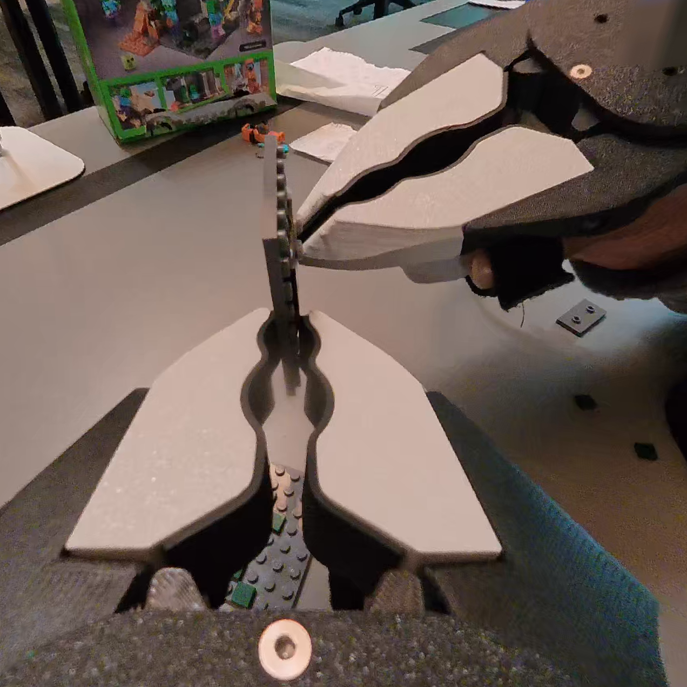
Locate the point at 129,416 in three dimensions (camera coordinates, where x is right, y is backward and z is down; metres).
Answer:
(-0.043, -0.081, 0.015)

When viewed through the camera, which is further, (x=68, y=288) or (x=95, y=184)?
(x=95, y=184)

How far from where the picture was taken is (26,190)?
0.363m

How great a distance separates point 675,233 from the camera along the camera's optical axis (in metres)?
0.186

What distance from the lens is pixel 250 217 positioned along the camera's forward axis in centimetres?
36.5

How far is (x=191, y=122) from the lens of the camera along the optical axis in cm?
46.3

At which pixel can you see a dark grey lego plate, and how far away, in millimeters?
(282, 235), 99 millimeters

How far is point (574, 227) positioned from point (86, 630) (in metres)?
0.150

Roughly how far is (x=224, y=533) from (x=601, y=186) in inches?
5.40

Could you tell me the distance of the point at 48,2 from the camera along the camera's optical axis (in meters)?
3.227

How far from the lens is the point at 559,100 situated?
15.5cm

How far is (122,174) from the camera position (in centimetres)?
39.9

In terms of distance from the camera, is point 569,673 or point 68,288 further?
point 68,288

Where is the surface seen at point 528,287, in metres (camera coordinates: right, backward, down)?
(0.065, -0.170, -0.020)

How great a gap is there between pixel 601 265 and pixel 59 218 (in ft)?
1.271

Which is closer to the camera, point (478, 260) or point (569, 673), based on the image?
point (569, 673)

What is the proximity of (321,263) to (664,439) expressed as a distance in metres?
0.216

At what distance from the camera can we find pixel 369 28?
79.7 centimetres
